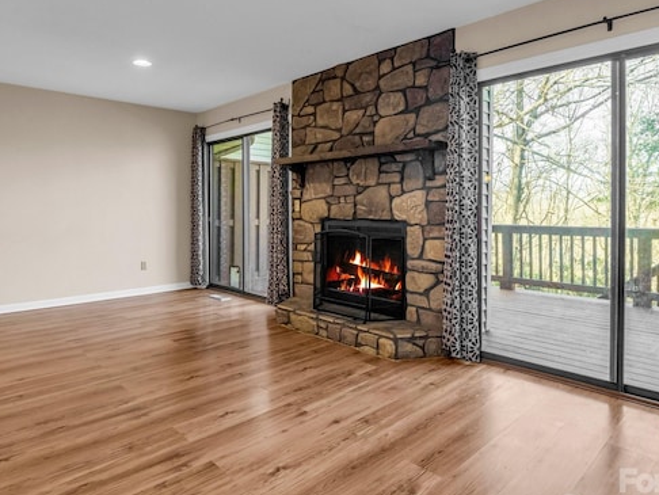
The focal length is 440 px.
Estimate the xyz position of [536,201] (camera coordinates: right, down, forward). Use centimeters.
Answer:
(159, -36, 337)

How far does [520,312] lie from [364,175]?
1.85m

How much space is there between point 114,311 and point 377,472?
423 centimetres

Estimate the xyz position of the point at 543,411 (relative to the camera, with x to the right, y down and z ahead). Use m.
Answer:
(1.27, 0.97, 2.67)

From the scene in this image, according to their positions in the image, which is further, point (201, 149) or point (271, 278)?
point (201, 149)

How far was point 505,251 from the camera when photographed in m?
3.61

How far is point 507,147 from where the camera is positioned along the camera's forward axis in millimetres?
3499

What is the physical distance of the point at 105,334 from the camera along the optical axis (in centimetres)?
430

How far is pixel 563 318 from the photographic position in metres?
3.53

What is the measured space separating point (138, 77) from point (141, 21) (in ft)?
5.40

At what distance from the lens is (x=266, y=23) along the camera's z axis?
3.42 meters

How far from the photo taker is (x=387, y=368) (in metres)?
3.39

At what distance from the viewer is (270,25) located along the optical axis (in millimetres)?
3440

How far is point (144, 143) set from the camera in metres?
6.16

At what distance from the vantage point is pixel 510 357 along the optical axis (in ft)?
11.4

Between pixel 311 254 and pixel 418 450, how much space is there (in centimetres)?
289

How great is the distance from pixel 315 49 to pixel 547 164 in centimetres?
228

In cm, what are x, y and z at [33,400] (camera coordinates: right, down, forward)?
(-188, 97, 282)

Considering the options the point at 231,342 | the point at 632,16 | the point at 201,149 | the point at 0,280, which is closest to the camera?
the point at 632,16

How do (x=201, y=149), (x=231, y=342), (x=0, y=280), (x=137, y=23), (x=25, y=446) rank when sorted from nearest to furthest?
1. (x=25, y=446)
2. (x=137, y=23)
3. (x=231, y=342)
4. (x=0, y=280)
5. (x=201, y=149)

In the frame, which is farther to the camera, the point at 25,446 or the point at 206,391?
the point at 206,391

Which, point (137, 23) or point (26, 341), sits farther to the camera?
point (26, 341)

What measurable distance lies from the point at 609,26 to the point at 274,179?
347cm
